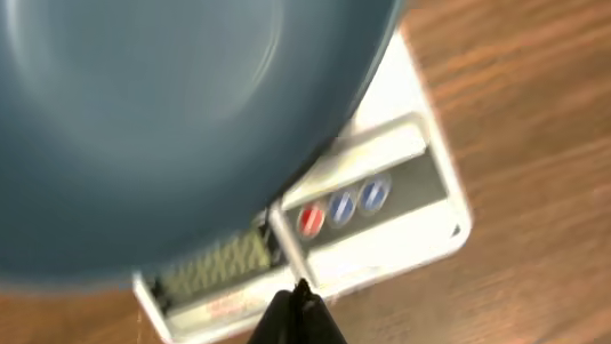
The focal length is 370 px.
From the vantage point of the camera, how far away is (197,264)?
0.17 meters

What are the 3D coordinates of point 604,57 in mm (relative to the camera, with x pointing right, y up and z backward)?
(130, 50, -162)

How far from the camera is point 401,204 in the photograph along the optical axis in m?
0.16

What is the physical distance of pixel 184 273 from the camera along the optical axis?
0.551ft

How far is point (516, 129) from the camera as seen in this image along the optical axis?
167 millimetres

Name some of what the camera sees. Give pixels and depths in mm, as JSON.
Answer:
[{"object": "scale", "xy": [436, 197], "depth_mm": 156}]

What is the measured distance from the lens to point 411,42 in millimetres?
169

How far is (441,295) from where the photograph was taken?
0.17m

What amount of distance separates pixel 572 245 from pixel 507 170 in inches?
1.78

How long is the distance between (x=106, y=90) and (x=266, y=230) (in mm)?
91

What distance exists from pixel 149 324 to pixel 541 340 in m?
0.19

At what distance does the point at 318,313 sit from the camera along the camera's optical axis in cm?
7.8

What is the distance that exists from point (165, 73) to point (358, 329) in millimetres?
148

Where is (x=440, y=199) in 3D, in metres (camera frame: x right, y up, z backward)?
(0.057, -0.012, -0.156)

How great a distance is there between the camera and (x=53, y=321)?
19.5 centimetres
